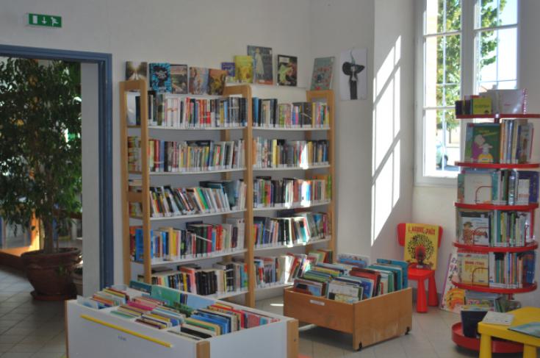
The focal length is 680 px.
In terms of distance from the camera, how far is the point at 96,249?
603cm

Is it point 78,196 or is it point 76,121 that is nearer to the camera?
point 76,121

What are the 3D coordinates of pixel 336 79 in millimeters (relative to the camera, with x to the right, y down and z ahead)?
(688, -1032, 7078)

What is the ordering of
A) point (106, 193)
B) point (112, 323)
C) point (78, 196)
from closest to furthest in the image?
point (112, 323)
point (106, 193)
point (78, 196)

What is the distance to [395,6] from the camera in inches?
273

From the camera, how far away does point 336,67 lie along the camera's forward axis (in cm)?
707

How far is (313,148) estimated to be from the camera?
6.90 metres

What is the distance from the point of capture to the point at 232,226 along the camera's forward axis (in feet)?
20.7

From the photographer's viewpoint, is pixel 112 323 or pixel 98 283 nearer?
pixel 112 323

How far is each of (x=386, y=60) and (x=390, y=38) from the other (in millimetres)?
232

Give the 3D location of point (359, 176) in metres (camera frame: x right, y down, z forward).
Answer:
(0.91, -0.03, 6.92)

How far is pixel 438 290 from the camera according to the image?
22.9 feet

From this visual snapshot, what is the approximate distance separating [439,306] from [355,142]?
6.00 feet

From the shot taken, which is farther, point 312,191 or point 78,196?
point 78,196

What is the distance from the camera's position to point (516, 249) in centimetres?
538

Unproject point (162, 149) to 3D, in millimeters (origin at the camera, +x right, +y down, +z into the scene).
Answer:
(-906, -247, 5707)

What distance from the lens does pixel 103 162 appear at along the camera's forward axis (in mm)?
5809

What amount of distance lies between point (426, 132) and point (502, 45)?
119 cm

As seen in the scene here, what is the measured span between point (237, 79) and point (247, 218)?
1400 mm

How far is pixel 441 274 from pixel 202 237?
256cm

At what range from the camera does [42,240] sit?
8633 millimetres

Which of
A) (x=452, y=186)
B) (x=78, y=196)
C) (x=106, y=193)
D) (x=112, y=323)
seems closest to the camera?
(x=112, y=323)

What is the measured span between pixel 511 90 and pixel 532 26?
106 cm
